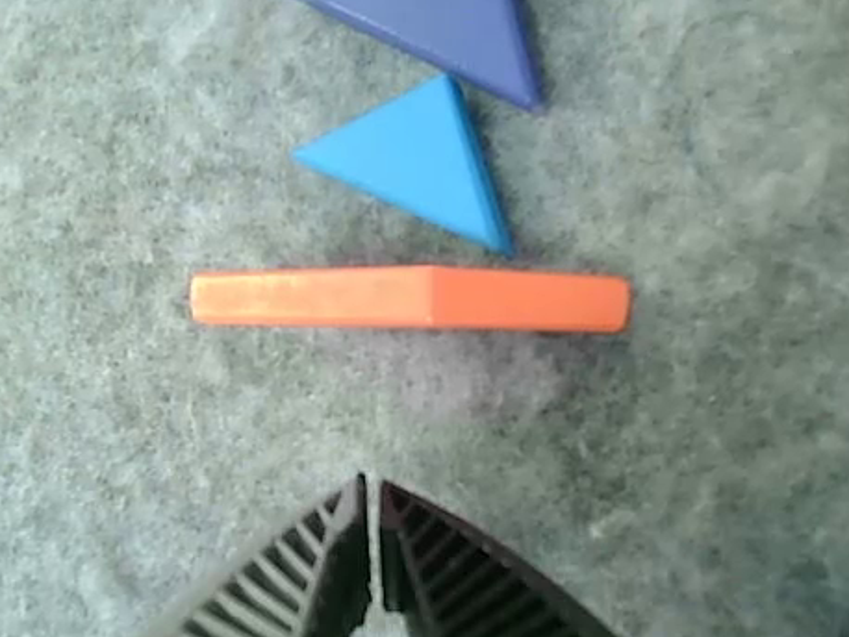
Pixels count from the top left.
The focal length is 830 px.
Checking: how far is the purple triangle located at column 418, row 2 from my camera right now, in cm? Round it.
17 centimetres

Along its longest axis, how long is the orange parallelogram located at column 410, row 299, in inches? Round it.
3 inches

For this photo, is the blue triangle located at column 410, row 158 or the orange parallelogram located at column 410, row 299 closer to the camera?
the orange parallelogram

